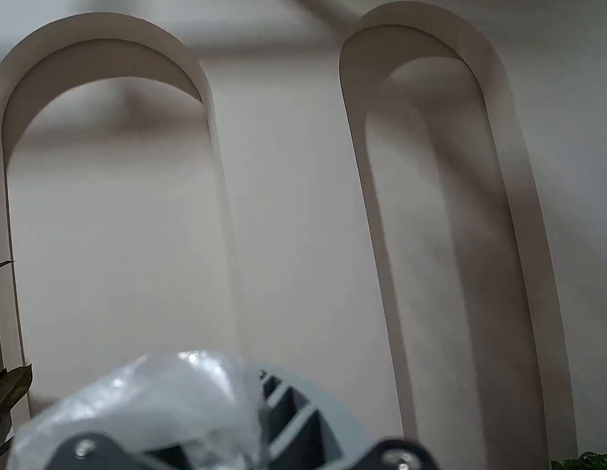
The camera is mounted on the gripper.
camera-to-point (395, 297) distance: 1.8 m.
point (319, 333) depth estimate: 1.5 m.
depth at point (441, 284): 1.9 m.
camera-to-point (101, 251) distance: 1.5 m.
